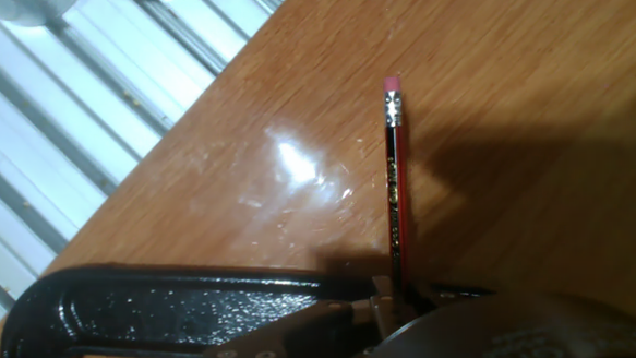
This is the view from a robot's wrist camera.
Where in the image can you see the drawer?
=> The camera can't see the drawer from here.
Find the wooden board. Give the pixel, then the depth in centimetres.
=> 505,66, 26 centimeters
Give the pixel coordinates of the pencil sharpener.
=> This image doesn't seem to have a pencil sharpener in it.
